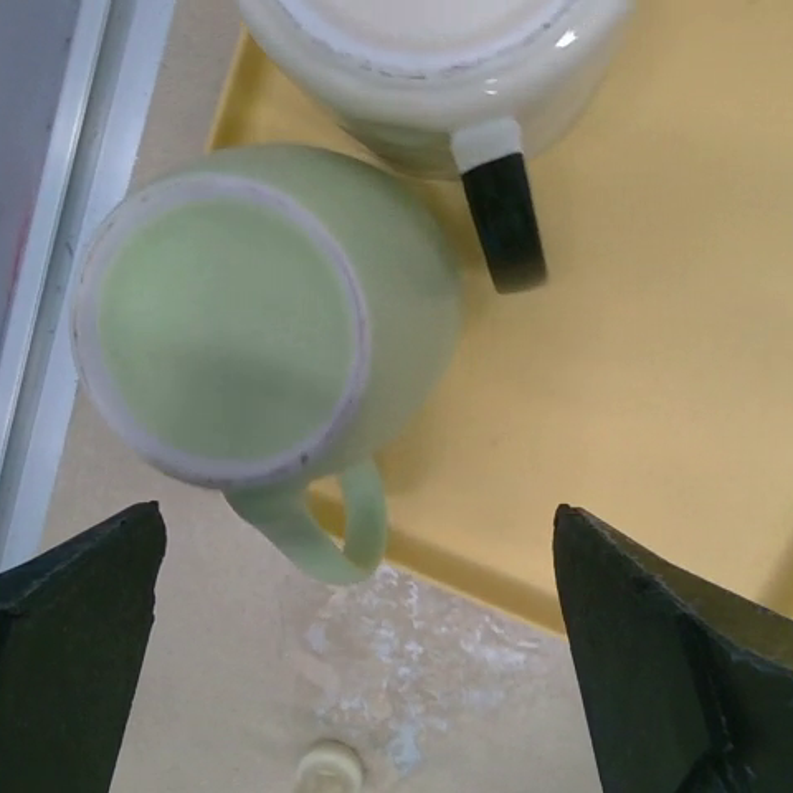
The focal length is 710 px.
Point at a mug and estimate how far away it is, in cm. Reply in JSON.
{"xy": [270, 293], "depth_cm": 12.3}
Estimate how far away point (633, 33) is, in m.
0.197
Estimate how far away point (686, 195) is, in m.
0.204
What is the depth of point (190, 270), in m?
0.124
